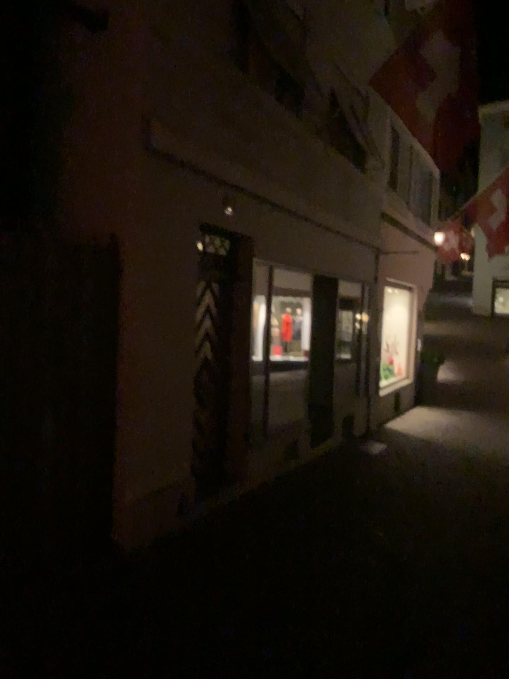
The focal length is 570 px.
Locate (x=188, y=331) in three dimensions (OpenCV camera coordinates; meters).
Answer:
(-0.53, 0.00, 4.60)

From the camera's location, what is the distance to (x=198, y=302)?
4.73 metres

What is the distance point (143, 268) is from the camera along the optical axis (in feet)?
13.0

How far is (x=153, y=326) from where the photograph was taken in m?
4.13

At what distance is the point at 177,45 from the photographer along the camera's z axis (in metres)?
4.27

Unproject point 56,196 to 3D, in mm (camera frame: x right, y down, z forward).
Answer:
(-1440, -988, 4156)

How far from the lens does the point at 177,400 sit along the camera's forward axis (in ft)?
14.8

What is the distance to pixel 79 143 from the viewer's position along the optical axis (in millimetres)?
4074

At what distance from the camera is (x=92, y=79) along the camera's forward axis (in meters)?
4.02

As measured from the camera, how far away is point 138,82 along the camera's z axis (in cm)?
387

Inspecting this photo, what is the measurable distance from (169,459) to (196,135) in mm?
2531

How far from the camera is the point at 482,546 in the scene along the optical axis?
4555 mm

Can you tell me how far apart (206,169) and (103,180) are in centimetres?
92

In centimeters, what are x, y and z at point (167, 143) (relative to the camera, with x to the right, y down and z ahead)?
(-62, -136, 412)
